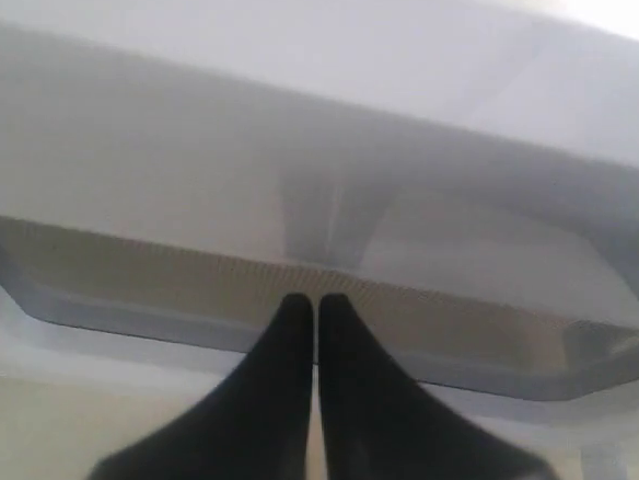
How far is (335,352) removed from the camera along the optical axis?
0.092 meters

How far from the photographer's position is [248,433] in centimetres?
6.6

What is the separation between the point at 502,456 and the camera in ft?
0.192

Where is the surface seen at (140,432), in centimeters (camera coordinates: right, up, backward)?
(-9.1, -9.8, -28.2)

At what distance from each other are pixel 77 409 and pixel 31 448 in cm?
2.6

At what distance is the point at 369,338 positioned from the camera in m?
0.095

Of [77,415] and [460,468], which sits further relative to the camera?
[77,415]

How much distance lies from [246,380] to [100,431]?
0.770ft

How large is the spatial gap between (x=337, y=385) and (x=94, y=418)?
0.244m

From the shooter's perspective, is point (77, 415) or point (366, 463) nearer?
point (366, 463)

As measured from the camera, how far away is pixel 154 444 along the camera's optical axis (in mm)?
60

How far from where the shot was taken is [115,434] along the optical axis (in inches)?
11.03

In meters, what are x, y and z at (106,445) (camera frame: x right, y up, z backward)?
(-0.106, -0.102, -0.277)

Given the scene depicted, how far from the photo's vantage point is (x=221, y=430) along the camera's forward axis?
0.066 metres

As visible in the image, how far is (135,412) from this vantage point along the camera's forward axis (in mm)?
284

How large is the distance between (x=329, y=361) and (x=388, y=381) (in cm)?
1.6

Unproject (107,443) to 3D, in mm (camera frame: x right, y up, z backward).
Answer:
(-106, -101, -278)

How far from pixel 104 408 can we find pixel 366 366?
23.9 cm

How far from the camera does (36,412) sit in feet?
0.910

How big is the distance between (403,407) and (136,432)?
9.66 inches
